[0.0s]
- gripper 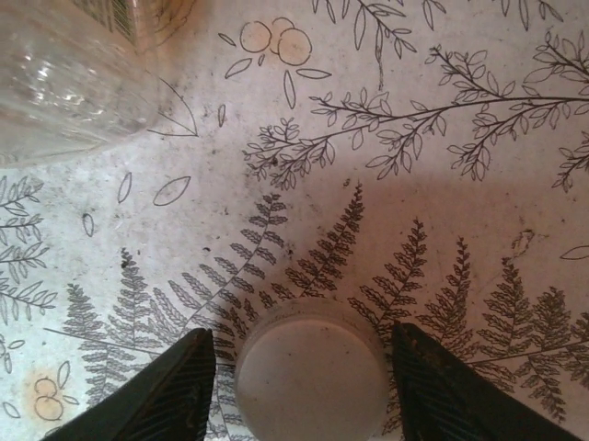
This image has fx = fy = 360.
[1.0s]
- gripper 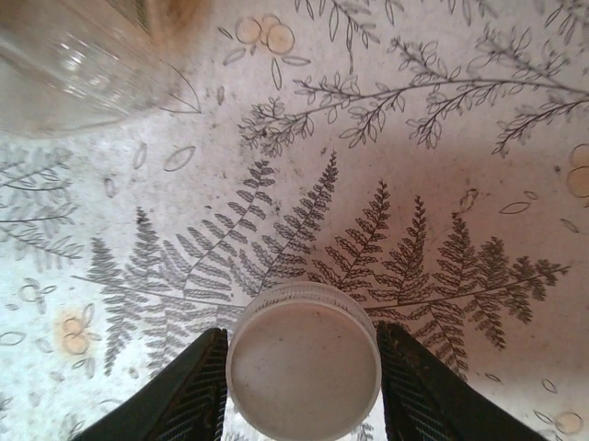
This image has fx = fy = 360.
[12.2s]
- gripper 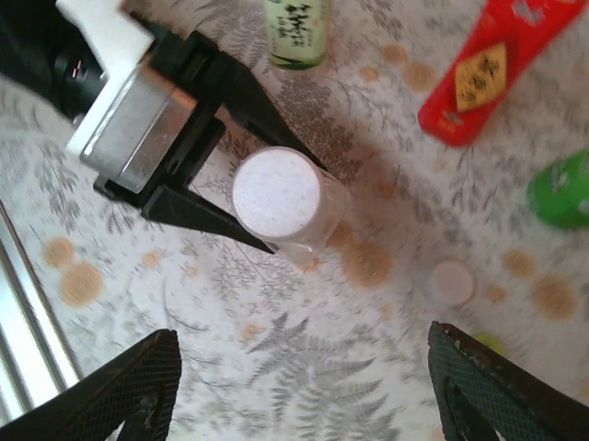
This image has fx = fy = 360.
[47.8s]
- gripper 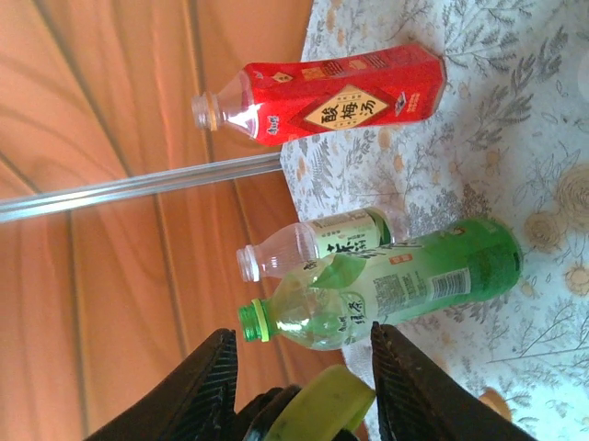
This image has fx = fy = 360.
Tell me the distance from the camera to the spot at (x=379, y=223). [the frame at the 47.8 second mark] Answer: Roughly 405mm from the viewpoint.
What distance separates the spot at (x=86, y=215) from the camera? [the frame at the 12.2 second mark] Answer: Roughly 348mm.
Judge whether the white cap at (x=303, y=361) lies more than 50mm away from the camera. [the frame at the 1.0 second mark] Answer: Yes
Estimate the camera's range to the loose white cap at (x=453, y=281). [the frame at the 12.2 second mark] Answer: I'd estimate 319mm.
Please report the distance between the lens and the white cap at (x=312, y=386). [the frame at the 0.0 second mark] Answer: The white cap at (x=312, y=386) sits about 87mm away.
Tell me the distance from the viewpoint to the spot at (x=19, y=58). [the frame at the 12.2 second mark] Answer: Maybe 184mm.
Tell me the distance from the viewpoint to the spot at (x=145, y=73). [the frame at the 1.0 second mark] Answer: Maybe 116mm.
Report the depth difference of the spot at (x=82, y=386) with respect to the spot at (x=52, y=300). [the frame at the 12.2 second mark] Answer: Close to -262mm.
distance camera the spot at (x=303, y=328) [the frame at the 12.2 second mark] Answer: The camera is 317mm from the spot at (x=303, y=328).
